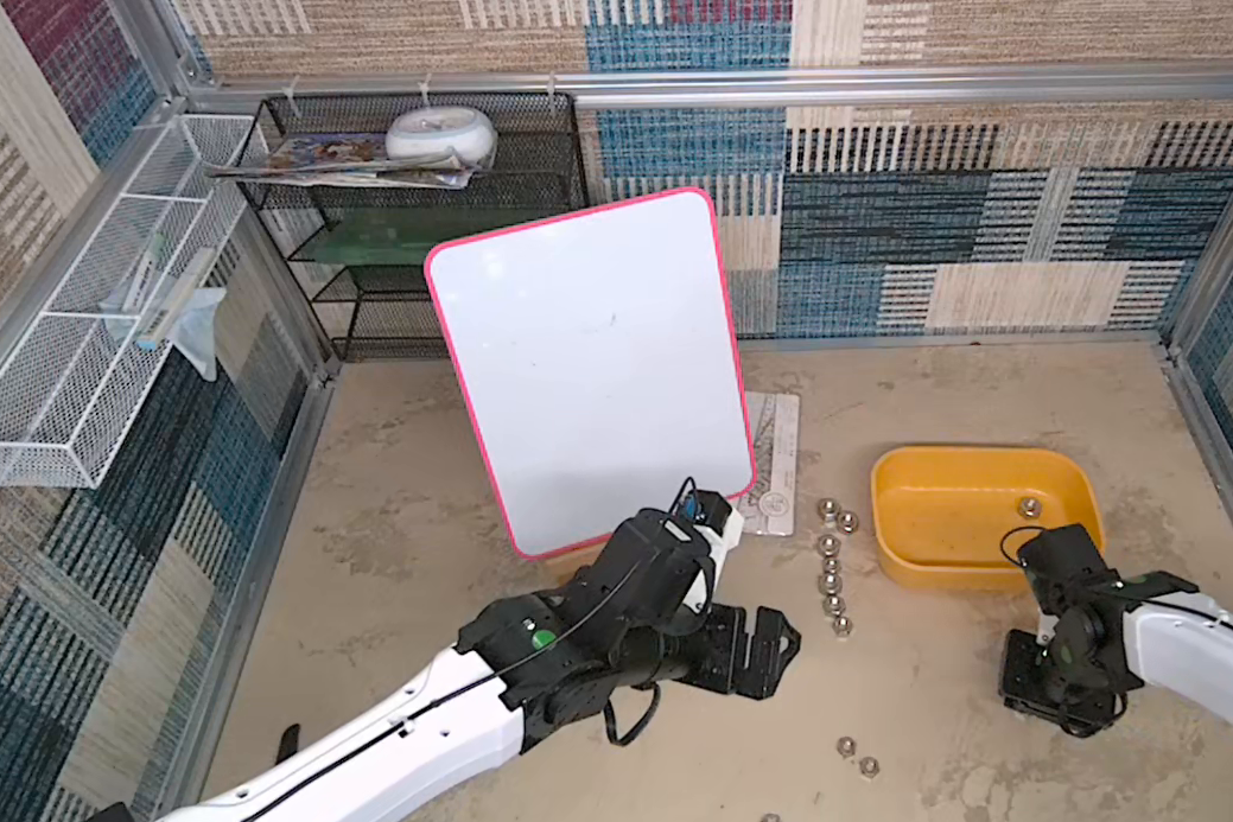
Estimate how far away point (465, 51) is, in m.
0.937
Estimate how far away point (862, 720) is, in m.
0.900
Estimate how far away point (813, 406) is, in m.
1.160
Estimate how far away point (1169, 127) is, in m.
1.029
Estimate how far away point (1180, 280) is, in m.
1.205
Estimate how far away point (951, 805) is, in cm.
85.4
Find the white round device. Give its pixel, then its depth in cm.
(414, 138), 90.6 cm
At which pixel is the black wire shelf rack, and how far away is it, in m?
(358, 259), 0.939 m
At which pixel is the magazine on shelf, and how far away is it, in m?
(336, 160), 0.932 m
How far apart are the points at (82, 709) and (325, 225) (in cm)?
56.6
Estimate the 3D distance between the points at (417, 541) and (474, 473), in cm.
19.7
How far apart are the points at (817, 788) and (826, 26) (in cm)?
76.2
